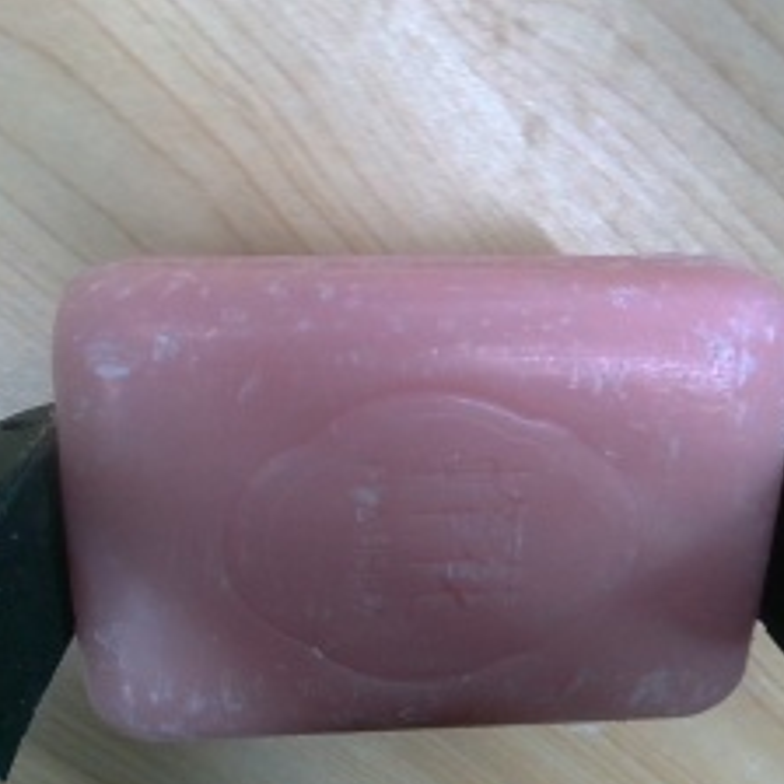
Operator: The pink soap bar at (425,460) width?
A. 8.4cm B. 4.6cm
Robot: B
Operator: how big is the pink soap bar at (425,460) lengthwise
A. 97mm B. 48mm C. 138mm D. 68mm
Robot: D
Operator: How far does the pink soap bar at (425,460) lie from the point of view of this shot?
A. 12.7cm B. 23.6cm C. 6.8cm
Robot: C
